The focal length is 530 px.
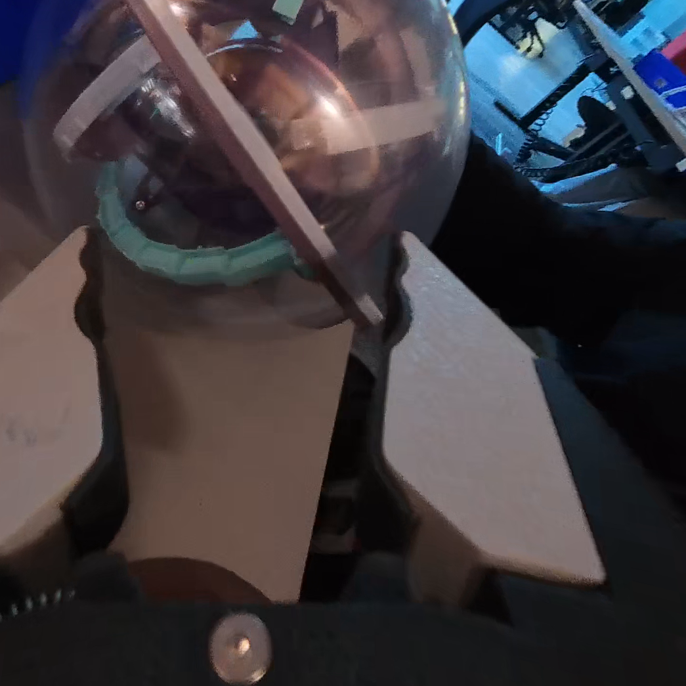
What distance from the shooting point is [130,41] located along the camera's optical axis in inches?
4.55

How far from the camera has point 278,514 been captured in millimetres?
217

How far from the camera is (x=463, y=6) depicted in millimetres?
2070

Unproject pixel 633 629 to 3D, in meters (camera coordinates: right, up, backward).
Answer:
(0.028, -0.028, -0.066)

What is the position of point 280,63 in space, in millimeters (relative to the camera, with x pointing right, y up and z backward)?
(-17, 71, -124)

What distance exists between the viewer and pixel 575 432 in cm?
8.6

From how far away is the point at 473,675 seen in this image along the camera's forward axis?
2.18 inches

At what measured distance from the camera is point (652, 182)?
2.399 meters

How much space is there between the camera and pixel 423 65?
0.143m

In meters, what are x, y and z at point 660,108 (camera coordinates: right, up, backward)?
(1.134, 0.900, -2.130)

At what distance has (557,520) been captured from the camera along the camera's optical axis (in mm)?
74

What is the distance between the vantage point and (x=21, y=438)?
0.228ft

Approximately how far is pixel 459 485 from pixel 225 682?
1.48 inches
